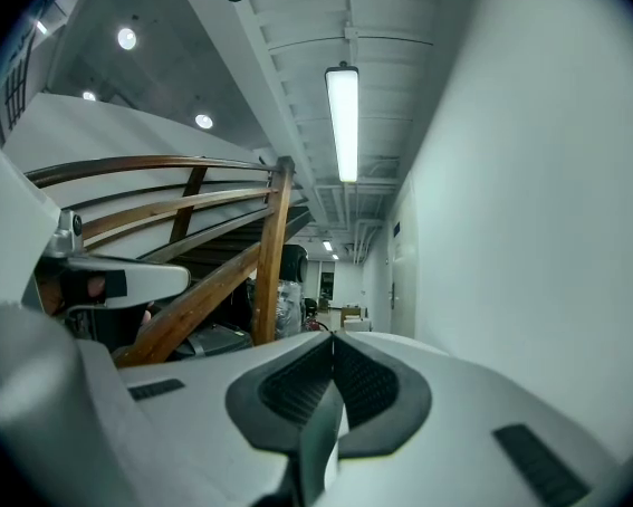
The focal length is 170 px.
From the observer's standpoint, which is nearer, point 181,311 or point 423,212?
point 181,311

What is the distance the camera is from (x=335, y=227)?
332.5 centimetres

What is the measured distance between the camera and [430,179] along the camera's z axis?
901 mm

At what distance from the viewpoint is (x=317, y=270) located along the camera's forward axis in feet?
17.370

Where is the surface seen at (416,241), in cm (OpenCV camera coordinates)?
(76.9, -9.0, 116.3)

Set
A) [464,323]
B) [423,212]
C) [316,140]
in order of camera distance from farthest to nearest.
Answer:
1. [316,140]
2. [423,212]
3. [464,323]

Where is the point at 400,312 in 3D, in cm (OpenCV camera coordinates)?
(82.9, 59.4, 152.1)

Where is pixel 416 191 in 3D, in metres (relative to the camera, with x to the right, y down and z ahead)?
(0.781, -0.491, 1.144)

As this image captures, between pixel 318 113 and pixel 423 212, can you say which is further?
pixel 318 113

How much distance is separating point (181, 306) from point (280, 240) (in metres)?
0.920

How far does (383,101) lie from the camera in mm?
991

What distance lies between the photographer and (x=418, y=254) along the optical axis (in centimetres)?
112.8

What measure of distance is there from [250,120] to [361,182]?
3.327 metres

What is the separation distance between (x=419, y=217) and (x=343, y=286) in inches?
152.44

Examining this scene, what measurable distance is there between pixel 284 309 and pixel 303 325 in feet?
2.714

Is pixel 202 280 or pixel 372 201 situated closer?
pixel 202 280

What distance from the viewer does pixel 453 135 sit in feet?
1.881

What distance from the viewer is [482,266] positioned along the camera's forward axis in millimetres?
463

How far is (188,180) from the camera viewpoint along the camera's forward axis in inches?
72.33

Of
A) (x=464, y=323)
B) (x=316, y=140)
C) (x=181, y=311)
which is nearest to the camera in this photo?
(x=464, y=323)

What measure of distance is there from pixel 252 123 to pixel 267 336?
4.314 metres

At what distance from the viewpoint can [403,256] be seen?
1.495 metres

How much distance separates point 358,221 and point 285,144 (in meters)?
1.703
